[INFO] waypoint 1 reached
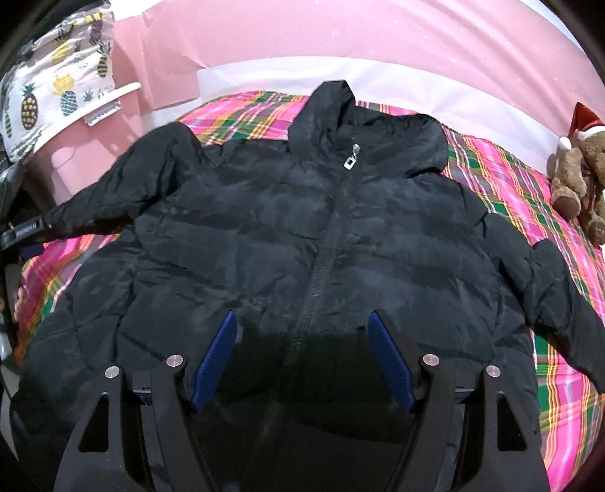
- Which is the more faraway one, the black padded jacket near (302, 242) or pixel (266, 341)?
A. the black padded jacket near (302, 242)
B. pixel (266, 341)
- A. the black padded jacket near (302, 242)
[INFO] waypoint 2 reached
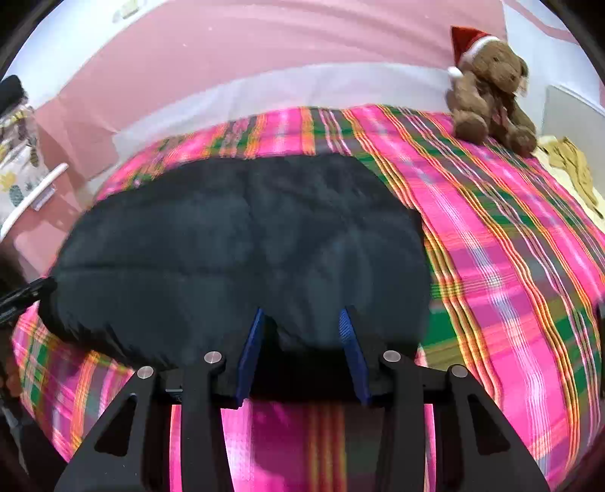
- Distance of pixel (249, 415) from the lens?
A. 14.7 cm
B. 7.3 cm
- A. 14.7 cm
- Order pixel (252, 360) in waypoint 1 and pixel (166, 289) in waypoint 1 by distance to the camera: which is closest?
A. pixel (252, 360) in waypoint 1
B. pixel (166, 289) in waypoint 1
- A. pixel (252, 360) in waypoint 1
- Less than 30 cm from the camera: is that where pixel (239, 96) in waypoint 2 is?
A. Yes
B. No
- B. No
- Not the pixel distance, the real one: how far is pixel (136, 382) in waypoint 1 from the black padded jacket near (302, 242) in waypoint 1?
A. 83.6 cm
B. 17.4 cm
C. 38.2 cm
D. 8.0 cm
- B. 17.4 cm
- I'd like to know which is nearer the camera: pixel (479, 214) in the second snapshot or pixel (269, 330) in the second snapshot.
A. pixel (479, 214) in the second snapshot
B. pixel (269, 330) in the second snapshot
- B. pixel (269, 330) in the second snapshot
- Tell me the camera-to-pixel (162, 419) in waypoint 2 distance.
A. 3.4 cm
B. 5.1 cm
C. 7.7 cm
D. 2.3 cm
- B. 5.1 cm
